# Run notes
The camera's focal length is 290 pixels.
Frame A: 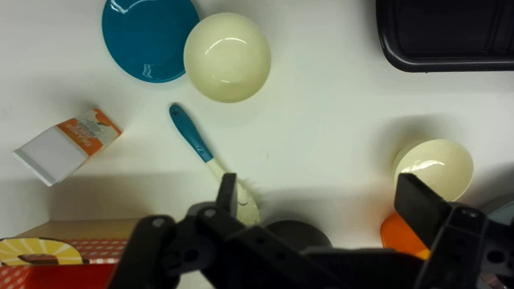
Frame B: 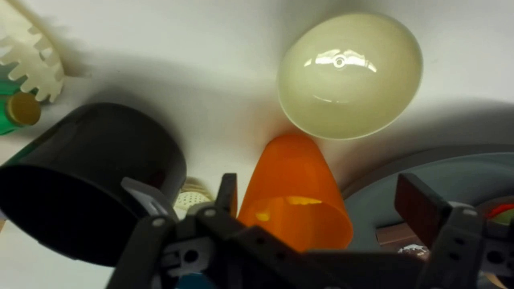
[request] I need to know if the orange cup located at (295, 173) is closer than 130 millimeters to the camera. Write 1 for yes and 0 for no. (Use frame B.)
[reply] 0
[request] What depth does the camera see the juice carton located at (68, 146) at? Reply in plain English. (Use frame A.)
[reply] From where the picture was taken, the juice carton located at (68, 146) is about 258 millimeters away.
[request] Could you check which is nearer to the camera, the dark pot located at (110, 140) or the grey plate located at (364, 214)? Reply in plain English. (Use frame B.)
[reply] Of the dark pot located at (110, 140) and the grey plate located at (364, 214), the lower depth value goes to the dark pot.
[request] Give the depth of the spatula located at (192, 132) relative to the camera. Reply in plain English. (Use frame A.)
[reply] As far as I can tell, the spatula located at (192, 132) is 327 millimeters from the camera.
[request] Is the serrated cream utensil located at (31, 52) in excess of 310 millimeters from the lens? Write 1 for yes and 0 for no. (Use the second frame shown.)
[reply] 0
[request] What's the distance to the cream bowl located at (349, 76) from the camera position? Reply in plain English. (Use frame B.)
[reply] Seen from the camera, the cream bowl located at (349, 76) lies at a depth of 191 millimeters.
